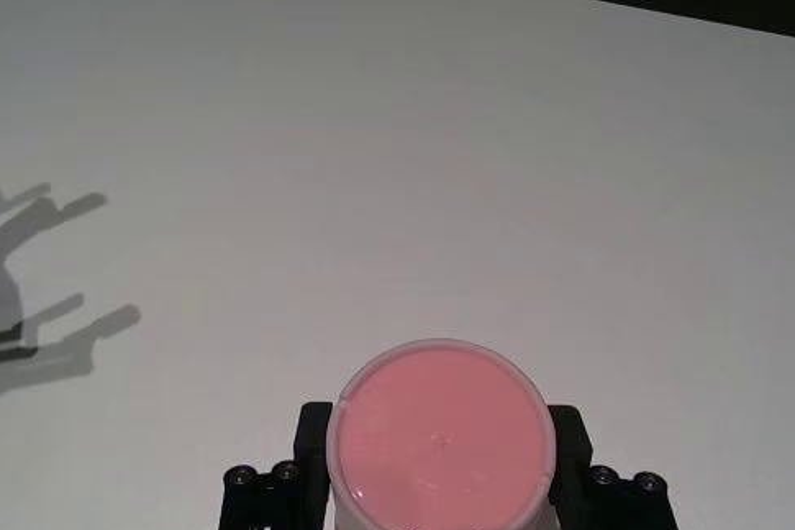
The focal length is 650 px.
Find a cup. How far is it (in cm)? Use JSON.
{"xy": [440, 460], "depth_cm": 15.3}
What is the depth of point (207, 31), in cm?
38.5
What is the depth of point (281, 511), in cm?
14.3
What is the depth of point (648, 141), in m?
0.305
